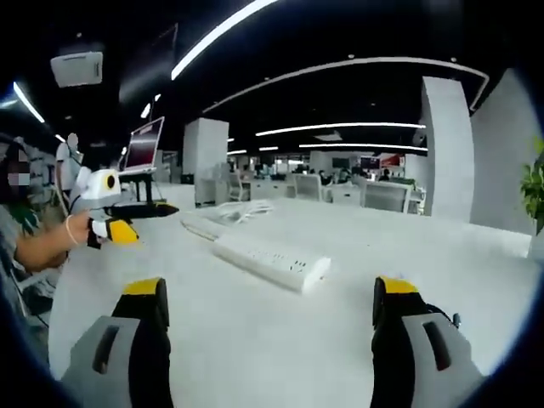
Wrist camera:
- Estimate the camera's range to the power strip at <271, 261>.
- roughly 10.7in
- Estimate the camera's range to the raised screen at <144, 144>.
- roughly 27.1in
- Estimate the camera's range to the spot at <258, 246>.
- roughly 12.4in
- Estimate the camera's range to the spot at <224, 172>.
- roughly 161.0in
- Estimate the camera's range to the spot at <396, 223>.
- roughly 23.4in
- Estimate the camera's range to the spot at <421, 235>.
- roughly 17.4in
